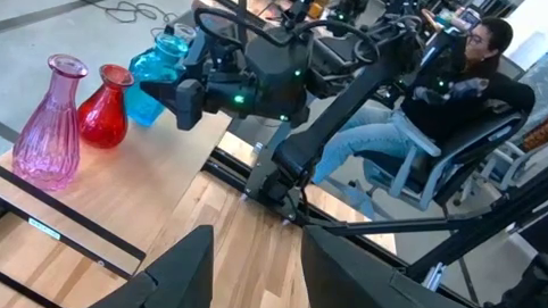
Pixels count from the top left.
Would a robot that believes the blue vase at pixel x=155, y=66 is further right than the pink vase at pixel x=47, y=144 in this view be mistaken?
No

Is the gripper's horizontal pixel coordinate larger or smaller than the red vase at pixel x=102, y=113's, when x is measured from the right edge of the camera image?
Smaller

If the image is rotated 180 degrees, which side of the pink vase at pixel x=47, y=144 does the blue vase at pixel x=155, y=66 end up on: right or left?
Left

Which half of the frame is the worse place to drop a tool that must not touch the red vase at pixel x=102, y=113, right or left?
Left

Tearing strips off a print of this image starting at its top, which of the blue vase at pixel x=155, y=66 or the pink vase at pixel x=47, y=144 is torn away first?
The blue vase

